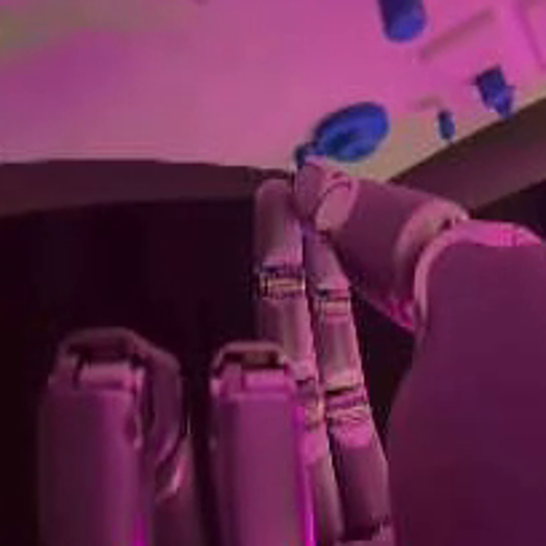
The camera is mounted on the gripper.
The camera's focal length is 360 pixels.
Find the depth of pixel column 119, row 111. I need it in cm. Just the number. 20.2
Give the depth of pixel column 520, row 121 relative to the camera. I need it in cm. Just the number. 31.8
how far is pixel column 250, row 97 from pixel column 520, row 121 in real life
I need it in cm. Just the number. 29.5
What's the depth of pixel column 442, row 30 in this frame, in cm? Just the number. 18.5
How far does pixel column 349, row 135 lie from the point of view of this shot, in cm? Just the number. 27.3
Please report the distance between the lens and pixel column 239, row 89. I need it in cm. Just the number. 21.6
